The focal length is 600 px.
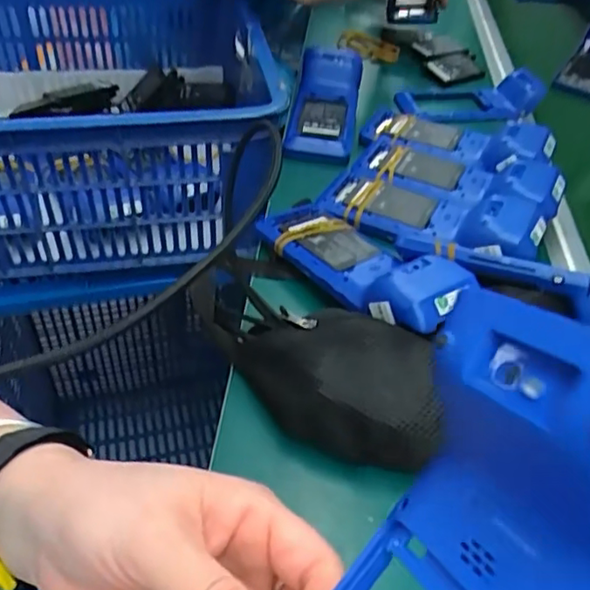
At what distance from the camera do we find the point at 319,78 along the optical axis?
85.2 centimetres

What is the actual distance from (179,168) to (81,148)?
9.2cm

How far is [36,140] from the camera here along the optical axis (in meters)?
0.537

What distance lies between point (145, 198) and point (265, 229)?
0.129m

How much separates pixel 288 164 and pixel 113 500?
544mm

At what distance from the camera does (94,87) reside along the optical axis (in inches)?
33.19

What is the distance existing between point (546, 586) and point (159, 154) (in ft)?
1.717

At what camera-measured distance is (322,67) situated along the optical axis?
854 millimetres

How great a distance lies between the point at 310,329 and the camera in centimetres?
45.3

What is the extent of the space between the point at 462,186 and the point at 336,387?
0.367 m

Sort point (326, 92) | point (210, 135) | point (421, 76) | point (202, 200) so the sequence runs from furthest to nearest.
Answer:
point (421, 76), point (326, 92), point (202, 200), point (210, 135)

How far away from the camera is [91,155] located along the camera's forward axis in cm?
56.2

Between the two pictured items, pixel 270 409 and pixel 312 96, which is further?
pixel 312 96

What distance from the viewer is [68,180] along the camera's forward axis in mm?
578

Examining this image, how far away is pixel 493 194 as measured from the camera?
63.3 cm

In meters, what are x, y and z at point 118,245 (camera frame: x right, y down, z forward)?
(-0.188, -0.052, 0.647)

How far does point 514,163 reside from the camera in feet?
2.206

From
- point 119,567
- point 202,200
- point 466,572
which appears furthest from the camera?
point 202,200

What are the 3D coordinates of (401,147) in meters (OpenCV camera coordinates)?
(0.127, -0.175, 0.716)

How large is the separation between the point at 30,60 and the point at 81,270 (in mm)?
350

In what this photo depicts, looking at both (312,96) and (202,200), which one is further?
(312,96)

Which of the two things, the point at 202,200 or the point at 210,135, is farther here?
the point at 202,200

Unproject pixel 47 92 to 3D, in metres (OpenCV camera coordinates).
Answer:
(-0.327, -0.267, 0.809)
